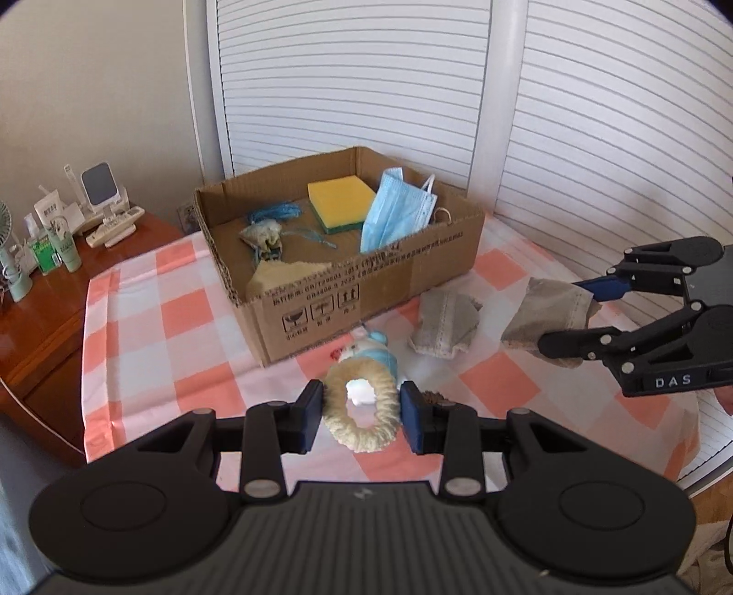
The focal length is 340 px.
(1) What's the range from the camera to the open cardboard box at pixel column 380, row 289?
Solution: 291 mm
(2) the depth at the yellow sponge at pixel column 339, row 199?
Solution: 387 mm
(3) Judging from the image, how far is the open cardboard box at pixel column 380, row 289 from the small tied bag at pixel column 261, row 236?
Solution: 143 mm
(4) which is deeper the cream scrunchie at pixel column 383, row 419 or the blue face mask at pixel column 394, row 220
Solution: the blue face mask
